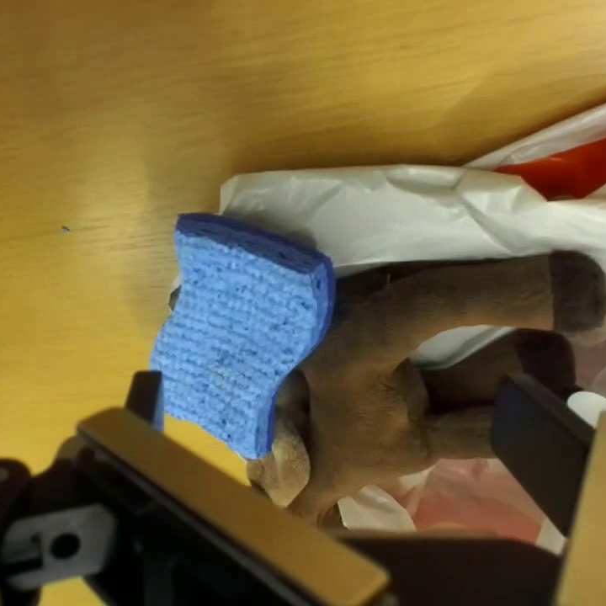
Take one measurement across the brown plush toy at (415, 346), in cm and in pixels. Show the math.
Actual span ≈ 8.9 cm
Opposite edges: (386, 267), (457, 458)
Span in pixels = √((457 − 386)² + (458 − 267)²) = 204 px
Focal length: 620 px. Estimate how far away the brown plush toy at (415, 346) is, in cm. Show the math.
Depth = focal length × actual span / span in pixels = 620 × 8.9 / 204 = 27.0 cm
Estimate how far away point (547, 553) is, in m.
0.09
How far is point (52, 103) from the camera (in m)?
0.27
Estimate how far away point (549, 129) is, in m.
0.22
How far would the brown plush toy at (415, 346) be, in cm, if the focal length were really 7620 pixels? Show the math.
Depth = focal length × actual span / span in pixels = 7620 × 8.9 / 204 = 332.4 cm
